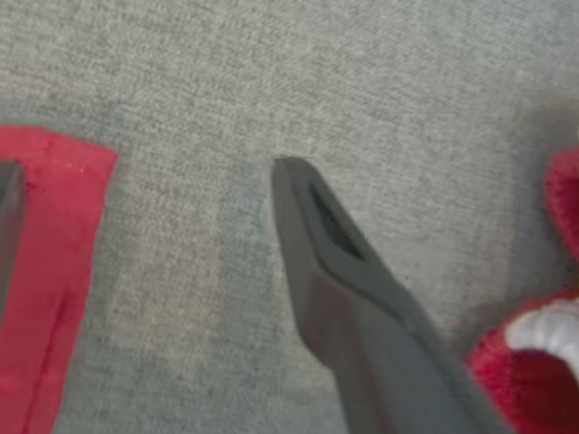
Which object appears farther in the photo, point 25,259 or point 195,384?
point 195,384

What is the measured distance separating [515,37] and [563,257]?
5.4cm

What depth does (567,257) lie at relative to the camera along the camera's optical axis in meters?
0.171

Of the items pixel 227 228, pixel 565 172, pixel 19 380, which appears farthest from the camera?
pixel 565 172

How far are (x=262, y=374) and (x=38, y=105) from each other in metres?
0.071

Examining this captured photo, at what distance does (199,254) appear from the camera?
125mm

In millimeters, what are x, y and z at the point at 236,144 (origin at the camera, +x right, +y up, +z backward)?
(-11, 15, -127)

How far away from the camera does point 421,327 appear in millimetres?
83

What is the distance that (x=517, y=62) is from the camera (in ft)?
0.526

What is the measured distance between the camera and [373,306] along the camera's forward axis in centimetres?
8.5

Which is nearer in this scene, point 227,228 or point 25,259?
point 25,259

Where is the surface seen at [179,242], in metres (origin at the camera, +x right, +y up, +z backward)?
(-0.021, -0.005, -0.123)

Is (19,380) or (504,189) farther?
(504,189)

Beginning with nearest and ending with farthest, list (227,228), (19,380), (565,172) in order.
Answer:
(19,380), (227,228), (565,172)

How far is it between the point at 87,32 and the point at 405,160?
0.075m

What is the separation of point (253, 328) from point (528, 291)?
7.0 centimetres

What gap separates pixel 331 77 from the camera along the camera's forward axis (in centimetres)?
13.6

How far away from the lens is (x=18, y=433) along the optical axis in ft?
0.355

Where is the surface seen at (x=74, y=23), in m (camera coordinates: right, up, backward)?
(-0.039, 0.036, -0.108)

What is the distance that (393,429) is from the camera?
0.244 ft

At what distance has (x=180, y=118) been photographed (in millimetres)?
121

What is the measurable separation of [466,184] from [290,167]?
0.062 metres
